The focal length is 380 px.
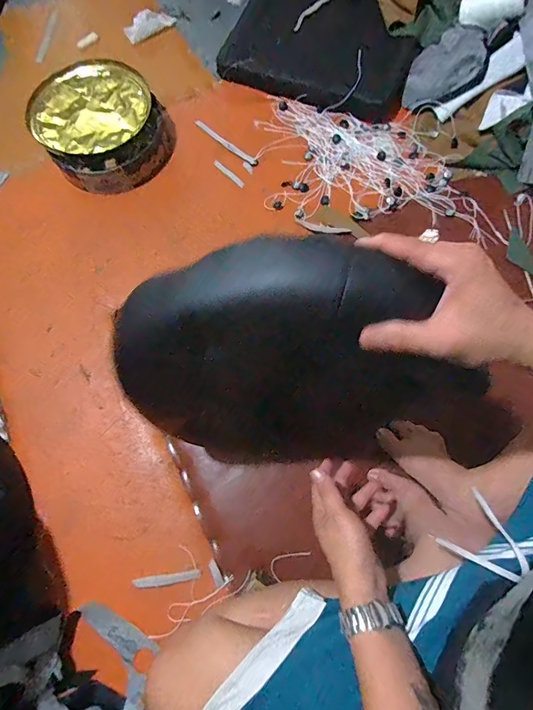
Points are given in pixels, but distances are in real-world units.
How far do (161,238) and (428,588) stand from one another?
74.9 cm

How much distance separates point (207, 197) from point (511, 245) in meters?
0.635

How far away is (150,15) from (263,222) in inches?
24.66

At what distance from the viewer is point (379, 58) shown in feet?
2.877

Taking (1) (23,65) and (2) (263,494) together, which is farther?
(1) (23,65)

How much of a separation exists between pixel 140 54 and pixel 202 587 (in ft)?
3.895

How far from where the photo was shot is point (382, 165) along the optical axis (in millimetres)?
828

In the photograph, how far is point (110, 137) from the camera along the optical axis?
2.586 feet

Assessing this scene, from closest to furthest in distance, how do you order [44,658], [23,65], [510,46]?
[44,658]
[510,46]
[23,65]

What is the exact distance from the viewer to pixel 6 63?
3.068 ft

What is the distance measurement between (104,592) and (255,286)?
0.562 metres

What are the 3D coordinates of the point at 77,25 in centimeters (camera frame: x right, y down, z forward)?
(-47.5, -82.9, 95.6)

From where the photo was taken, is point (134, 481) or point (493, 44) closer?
point (134, 481)

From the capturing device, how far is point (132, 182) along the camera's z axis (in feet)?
2.664

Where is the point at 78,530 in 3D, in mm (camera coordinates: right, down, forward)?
(-310, 289, 624)

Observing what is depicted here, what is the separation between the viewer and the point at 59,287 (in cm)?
76.4

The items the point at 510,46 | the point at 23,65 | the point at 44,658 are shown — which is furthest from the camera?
the point at 23,65

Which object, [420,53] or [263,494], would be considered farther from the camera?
[420,53]

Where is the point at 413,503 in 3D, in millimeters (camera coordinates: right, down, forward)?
(232, 234, 596)

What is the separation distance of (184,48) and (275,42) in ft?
0.742

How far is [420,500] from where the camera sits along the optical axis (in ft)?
1.943

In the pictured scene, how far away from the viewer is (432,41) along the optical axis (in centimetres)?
83.9

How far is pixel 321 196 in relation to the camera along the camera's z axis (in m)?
0.807
